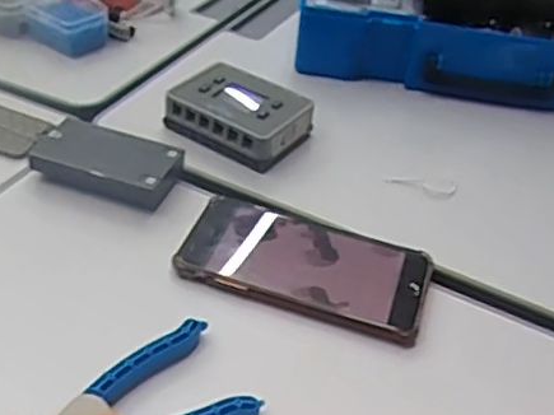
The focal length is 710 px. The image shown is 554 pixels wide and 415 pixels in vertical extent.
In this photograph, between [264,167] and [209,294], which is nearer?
[209,294]

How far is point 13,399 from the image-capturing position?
1.343 ft

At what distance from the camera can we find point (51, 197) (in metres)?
0.504

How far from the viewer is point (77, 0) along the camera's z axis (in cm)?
69.0

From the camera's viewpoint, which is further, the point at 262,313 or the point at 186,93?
the point at 186,93

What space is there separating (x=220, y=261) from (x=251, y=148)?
116mm

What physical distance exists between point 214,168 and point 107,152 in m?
0.085

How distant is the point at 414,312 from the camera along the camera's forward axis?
0.449m

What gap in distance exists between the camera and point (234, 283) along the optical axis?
0.446 metres

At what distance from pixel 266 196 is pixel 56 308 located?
0.565 ft

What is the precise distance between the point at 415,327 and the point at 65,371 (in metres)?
0.213

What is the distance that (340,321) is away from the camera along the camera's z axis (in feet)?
1.439

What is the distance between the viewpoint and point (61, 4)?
0.684m

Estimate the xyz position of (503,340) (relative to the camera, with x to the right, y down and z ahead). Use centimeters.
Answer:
(14.2, 8.4, 45.6)

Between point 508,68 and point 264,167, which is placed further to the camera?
point 508,68

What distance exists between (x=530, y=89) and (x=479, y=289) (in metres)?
0.255

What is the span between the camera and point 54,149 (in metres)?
0.510

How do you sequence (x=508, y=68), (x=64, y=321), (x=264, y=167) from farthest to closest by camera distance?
(x=508, y=68)
(x=264, y=167)
(x=64, y=321)

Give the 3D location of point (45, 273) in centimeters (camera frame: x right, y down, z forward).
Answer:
(-14.9, 4.2, 45.4)

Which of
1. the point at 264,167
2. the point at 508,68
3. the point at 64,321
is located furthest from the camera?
the point at 508,68

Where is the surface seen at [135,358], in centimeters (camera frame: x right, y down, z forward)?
(-7.7, 8.2, 38.7)

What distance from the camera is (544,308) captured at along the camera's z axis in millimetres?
465

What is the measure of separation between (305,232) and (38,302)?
179 millimetres
